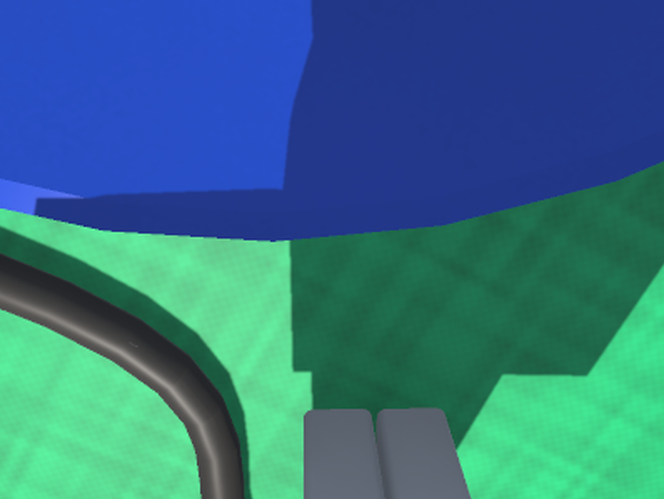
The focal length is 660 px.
What lateral offset do the fingertips have to make up to be aligned with the spot at pixel (214, 286)?
A: 2.3 centimetres left
B: 2.3 centimetres right

A

How far sideways, vertically and forward or back is the spot at pixel (299, 393) from the tool tip?

1.1 centimetres left, 1.0 centimetres up, 0.6 centimetres forward

Measure the gap from the fingertips to the spot at pixel (593, 488).
A: 3.7 centimetres
B: 5.9 centimetres

A

